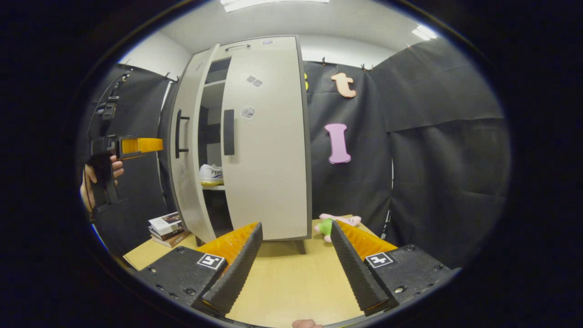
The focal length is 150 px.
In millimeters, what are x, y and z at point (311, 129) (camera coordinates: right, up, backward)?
(132, 293, -958)

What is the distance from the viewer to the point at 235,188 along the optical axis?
42.2 centimetres

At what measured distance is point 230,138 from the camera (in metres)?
0.389

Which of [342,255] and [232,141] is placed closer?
[342,255]

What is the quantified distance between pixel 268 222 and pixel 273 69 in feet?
1.956

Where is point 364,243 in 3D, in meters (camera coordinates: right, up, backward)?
(0.058, -0.070, -0.092)

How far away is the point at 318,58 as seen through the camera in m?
0.979

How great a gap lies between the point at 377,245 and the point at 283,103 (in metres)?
0.458

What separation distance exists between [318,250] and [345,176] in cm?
64.6

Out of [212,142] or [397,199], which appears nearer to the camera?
[212,142]

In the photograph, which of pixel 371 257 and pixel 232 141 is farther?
pixel 232 141

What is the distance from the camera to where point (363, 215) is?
3.309ft

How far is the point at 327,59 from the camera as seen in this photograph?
97.2cm

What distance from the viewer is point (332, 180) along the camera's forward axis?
98.0 cm

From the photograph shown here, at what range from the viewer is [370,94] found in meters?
0.938

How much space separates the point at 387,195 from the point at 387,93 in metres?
0.935

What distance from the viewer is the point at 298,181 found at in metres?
0.438

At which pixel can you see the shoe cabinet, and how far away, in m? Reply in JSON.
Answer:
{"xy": [255, 136], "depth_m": 0.419}

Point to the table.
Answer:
(291, 282)

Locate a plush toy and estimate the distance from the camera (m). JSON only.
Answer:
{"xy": [326, 228], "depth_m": 0.558}
